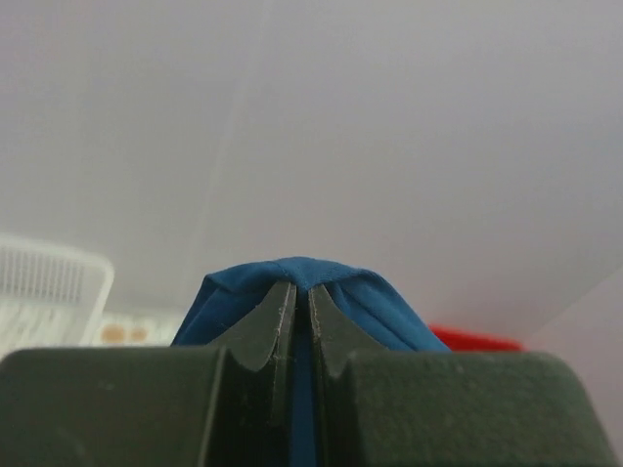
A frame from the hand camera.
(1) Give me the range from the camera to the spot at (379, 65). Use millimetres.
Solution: Roughly 488 millimetres
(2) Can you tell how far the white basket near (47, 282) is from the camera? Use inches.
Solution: Roughly 24.4 inches
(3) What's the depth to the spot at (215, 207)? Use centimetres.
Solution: Roughly 59.8 centimetres
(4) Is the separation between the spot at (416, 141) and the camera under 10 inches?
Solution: No
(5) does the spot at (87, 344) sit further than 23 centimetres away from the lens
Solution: Yes
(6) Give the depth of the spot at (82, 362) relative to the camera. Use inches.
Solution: Roughly 1.3 inches
